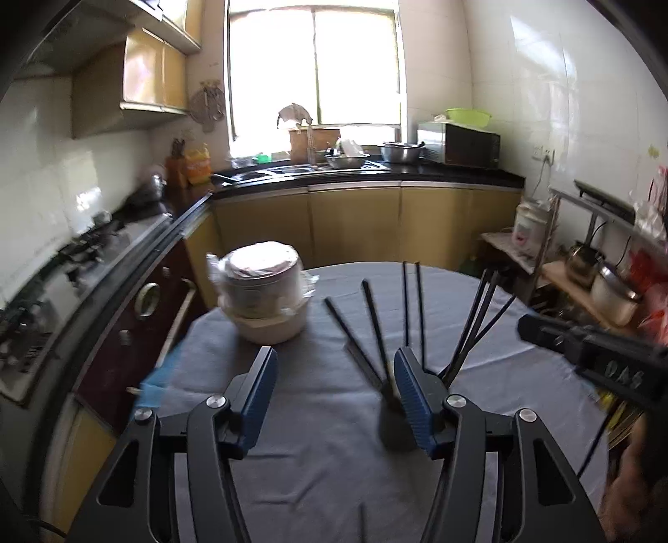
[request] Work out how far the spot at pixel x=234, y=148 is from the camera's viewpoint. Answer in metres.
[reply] From the lens, the spot at pixel x=234, y=148 is about 1.357 meters away.
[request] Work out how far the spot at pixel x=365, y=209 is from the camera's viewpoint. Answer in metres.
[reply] From the lens, the spot at pixel x=365, y=209 is about 1.121 meters away.
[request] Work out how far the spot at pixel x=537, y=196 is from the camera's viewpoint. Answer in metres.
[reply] From the lens, the spot at pixel x=537, y=196 is about 1.049 meters away.
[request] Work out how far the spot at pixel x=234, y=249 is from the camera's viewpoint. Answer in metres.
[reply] From the lens, the spot at pixel x=234, y=249 is about 1.110 meters away.
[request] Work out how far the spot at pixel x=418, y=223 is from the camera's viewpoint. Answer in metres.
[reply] From the lens, the spot at pixel x=418, y=223 is about 1.199 meters away.
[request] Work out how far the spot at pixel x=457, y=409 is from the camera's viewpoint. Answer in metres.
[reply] From the lens, the spot at pixel x=457, y=409 is about 0.075 meters away.
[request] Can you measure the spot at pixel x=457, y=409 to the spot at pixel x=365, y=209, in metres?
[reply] As the crow flies, the spot at pixel x=457, y=409 to the spot at pixel x=365, y=209 is 1.121 meters.
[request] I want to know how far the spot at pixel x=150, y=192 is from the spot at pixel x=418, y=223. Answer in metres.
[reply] Going straight from the spot at pixel x=150, y=192 to the spot at pixel x=418, y=223 covers 1.374 meters.
